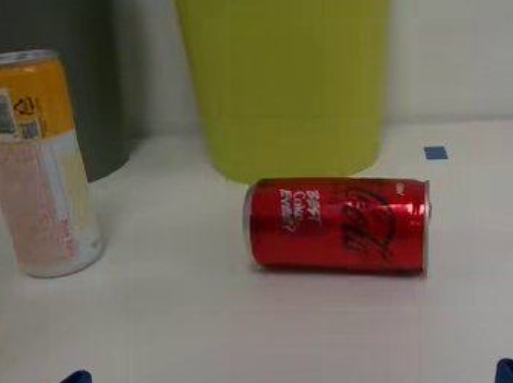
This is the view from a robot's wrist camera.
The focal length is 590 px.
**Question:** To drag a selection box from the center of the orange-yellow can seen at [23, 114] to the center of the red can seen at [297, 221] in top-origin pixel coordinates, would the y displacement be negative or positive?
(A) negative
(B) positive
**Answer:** (B) positive

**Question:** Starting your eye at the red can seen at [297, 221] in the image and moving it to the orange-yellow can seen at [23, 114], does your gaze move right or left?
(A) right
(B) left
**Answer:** (B) left

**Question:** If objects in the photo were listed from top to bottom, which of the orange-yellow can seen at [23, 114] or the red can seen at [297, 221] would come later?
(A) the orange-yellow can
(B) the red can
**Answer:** (B) the red can

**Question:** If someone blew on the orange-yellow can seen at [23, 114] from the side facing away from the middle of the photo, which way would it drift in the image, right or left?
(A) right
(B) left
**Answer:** (A) right

